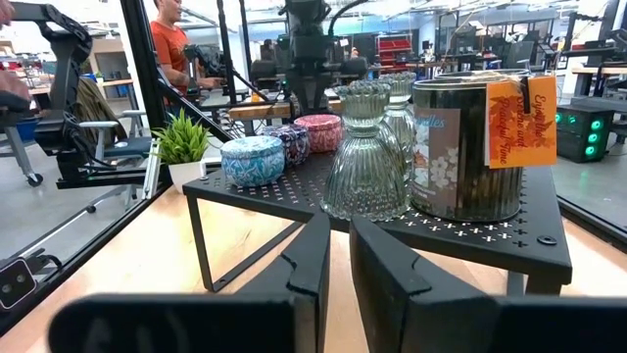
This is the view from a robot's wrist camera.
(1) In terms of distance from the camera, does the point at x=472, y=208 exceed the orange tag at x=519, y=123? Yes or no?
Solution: yes
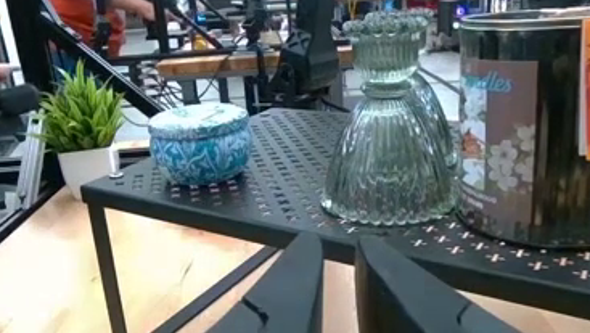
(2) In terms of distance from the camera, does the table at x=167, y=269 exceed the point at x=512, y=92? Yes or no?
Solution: yes
